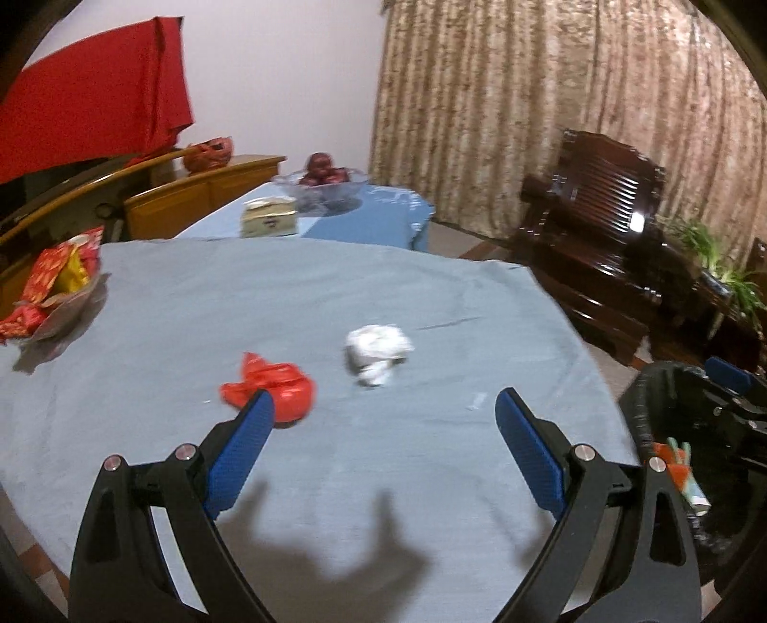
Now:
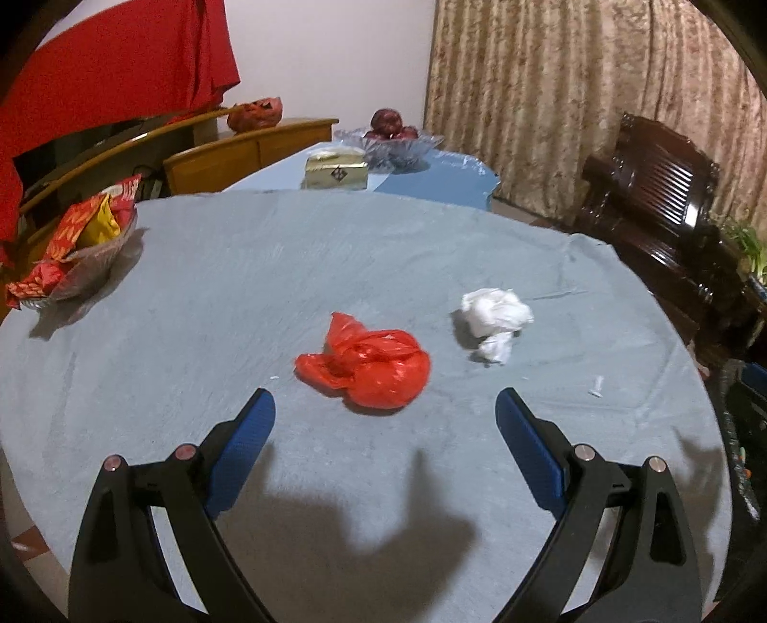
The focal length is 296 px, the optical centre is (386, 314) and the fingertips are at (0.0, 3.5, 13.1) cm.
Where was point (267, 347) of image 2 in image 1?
[202, 378]
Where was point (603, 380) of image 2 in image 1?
[485, 396]
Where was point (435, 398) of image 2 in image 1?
[322, 415]
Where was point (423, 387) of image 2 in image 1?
[310, 407]
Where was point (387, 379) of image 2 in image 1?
[278, 401]
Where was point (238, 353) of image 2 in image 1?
[182, 384]
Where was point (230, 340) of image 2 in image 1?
[176, 374]
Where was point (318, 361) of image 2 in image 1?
[234, 388]
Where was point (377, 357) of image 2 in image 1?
[271, 384]
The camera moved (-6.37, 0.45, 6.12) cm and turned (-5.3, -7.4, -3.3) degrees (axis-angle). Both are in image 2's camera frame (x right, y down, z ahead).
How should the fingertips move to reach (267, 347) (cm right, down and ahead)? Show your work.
In image 1: (202, 378)
Lens distortion: too large to triangulate
Estimated depth ≈ 23.0 cm
Right of the camera ≈ -9.9 cm
Down from the camera ≈ 2.7 cm
From the fingertips = (right, down, depth) − fingertips = (-9.9, 2.7, 23.0) − (0.0, 3.5, 13.1) = (-9.9, -0.8, 9.9) cm
Between the fingers? no
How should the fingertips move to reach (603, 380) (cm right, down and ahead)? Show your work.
In image 1: (485, 396)
Lens distortion: too large to triangulate
Estimated depth ≈ 20.9 cm
Right of the camera ≈ 19.7 cm
Down from the camera ≈ 6.0 cm
From the fingertips = (right, down, depth) − fingertips = (19.7, 6.0, 20.9) − (0.0, 3.5, 13.1) = (19.7, 2.5, 7.8) cm
Between the fingers? no
